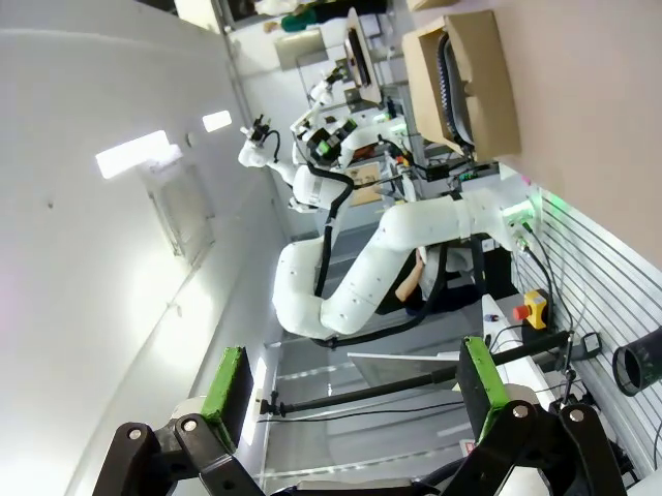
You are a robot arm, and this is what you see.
Operator: Which one is less deep in the scene, the surface at [388, 380] or the box near [486, 84]?
Robot: the box near [486, 84]
Operator: Does the surface at [539, 205] or the surface at [480, 287] sit farther from the camera?
Robot: the surface at [480, 287]
Operator: how about the surface at [215, 408], is it farther than 0.06 metres from the camera
(Y/N)
Robot: Y
